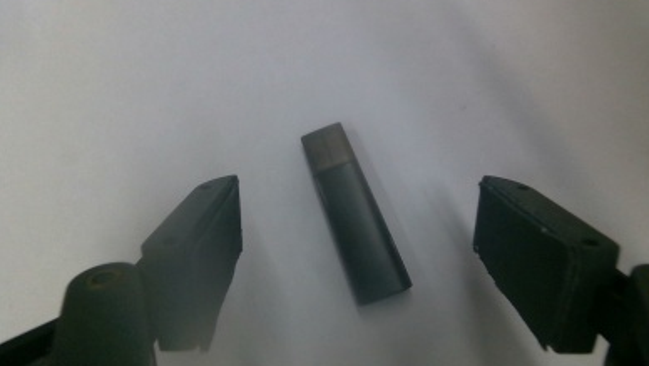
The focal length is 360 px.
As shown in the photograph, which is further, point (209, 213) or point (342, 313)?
point (342, 313)

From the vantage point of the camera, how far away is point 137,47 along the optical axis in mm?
160

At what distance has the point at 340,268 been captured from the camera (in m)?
0.125

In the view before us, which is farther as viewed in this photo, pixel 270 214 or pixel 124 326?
pixel 270 214

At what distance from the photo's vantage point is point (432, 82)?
0.135m

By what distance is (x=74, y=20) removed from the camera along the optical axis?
169 mm

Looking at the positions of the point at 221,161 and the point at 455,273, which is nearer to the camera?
the point at 455,273

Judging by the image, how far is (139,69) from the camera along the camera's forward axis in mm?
157

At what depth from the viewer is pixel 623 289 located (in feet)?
0.205

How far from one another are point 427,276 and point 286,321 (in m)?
0.049

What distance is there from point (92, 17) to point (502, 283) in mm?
199

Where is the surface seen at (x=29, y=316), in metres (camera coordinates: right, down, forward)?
(-0.111, 0.050, 0.137)

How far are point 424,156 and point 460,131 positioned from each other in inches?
0.63

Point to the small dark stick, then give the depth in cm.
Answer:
(353, 209), 12.1 cm

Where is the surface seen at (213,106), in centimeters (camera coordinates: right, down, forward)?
(-4.5, -3.1, 14.7)

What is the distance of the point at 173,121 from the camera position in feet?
0.486

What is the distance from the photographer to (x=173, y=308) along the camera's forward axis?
0.214ft

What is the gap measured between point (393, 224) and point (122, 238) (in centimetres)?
10.2
